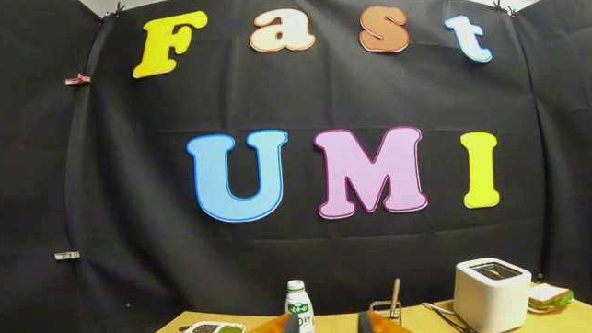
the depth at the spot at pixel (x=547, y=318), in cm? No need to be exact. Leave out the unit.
38
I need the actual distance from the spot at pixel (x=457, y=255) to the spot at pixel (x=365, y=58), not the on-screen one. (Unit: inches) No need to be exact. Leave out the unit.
33
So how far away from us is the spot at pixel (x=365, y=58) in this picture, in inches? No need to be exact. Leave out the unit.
38
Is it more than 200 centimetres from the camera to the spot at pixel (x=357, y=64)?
no
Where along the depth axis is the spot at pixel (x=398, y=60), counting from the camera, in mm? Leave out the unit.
958
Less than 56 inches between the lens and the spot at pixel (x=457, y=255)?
yes
